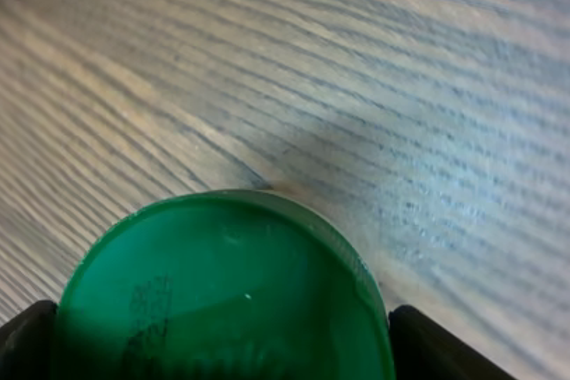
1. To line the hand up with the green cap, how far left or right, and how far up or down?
0.2cm to the left, 1.9cm up
